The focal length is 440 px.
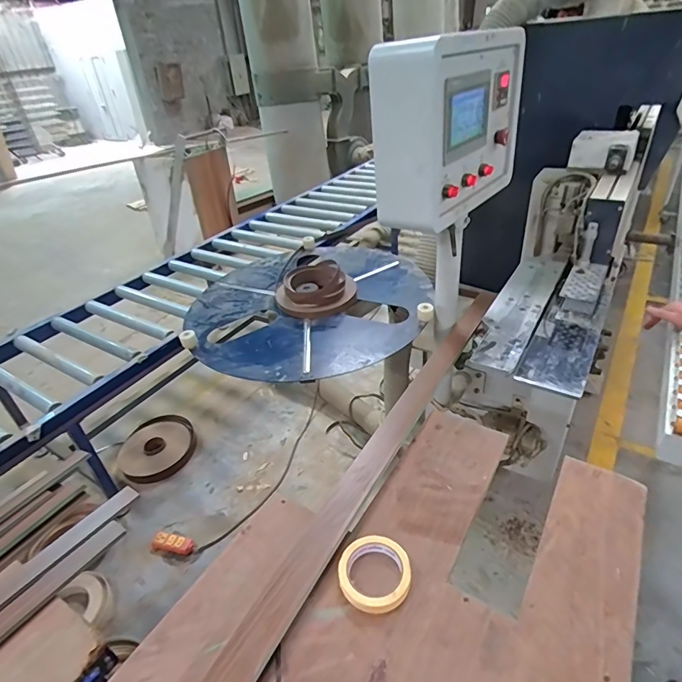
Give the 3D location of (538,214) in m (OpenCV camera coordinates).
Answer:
(0.632, -0.405, 1.412)

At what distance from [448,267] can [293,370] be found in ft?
1.509

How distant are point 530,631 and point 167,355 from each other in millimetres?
1441

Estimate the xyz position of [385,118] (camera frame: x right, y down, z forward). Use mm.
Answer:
(81, -407, 806)

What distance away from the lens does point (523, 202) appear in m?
1.589

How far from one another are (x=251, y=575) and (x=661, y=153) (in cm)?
157.5

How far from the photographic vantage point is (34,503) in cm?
109.5

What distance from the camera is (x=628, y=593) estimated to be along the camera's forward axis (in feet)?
1.967

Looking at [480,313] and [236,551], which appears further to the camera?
[480,313]

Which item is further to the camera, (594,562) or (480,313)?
(480,313)

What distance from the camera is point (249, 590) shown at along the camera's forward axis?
0.620m

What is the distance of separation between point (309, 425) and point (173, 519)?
0.675m

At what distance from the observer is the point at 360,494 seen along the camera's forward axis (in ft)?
2.399

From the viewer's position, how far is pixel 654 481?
5.777 ft

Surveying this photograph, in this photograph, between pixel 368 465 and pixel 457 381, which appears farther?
pixel 457 381

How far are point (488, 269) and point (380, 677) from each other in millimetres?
1475

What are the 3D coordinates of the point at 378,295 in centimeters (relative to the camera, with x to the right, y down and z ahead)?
(11.2, -13.8, 133.1)

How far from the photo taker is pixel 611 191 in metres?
1.174

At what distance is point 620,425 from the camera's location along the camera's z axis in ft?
6.394

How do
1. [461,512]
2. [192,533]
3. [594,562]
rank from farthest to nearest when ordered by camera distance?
[192,533], [461,512], [594,562]

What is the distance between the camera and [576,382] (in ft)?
3.022

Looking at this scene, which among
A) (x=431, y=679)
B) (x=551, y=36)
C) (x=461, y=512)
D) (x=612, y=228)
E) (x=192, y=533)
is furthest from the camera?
(x=192, y=533)

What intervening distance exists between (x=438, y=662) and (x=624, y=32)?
156.8cm
